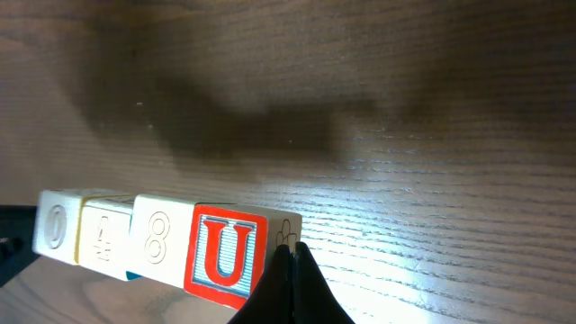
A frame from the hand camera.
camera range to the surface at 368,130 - 14.9 centimeters.
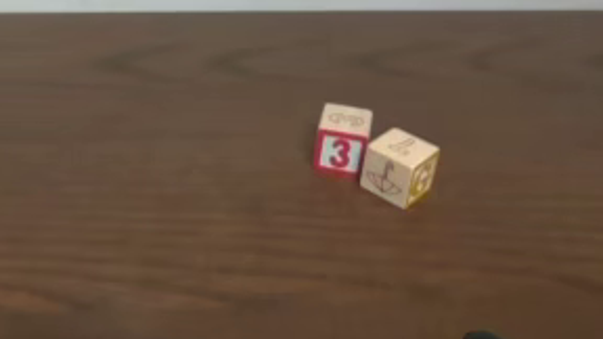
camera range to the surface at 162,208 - 37.8 centimeters.
